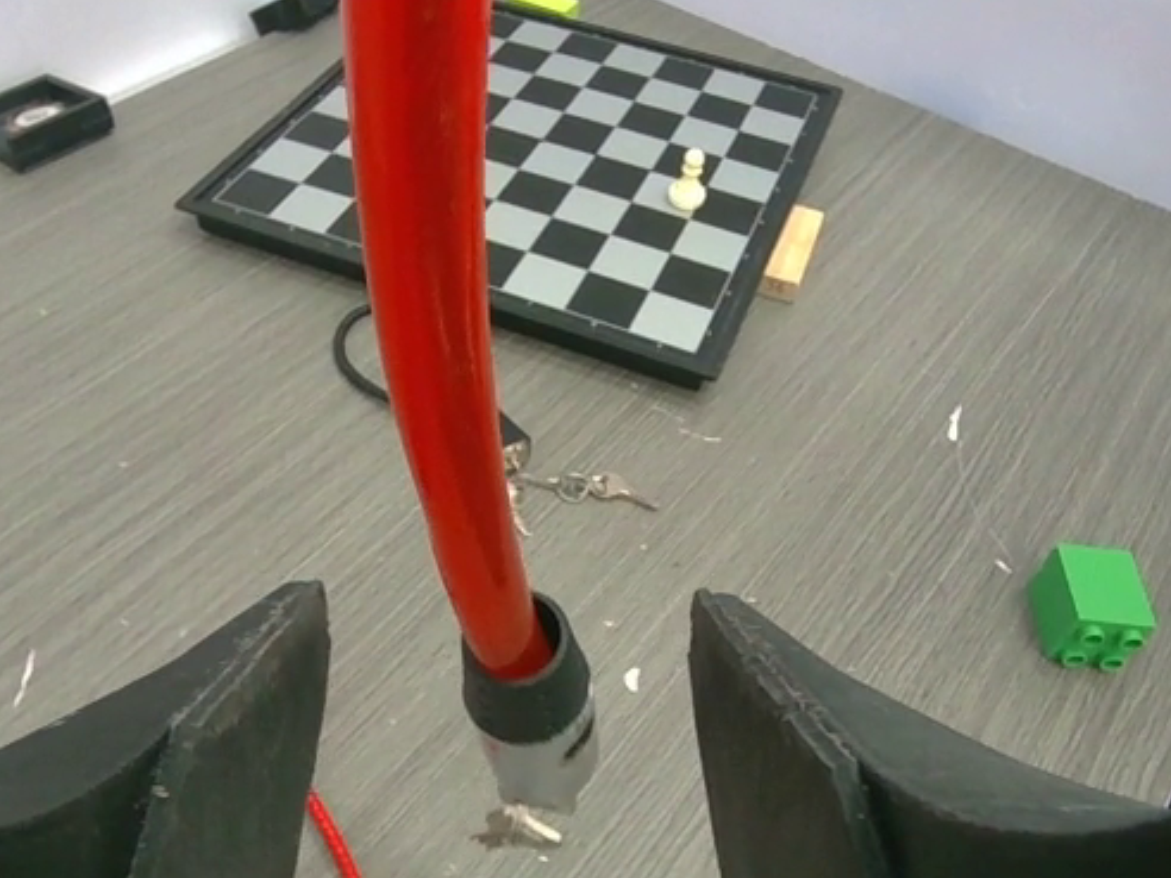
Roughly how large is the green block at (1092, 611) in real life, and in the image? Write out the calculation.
Actual size: about 4.8 cm
Edge pixels: (1092, 548), (1092, 665)
Size in the image = 665 - 548 = 117 px
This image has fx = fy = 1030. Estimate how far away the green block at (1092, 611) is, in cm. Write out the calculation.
Distance = focal length * actual size / size in the image = 1030 * 4.8 / 117 = 42.3 cm
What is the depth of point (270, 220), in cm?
57.0
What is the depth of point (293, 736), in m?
0.126
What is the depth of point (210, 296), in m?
0.556
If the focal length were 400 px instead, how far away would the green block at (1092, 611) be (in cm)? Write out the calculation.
Distance = focal length * actual size / size in the image = 400 * 4.8 / 117 = 16.4 cm
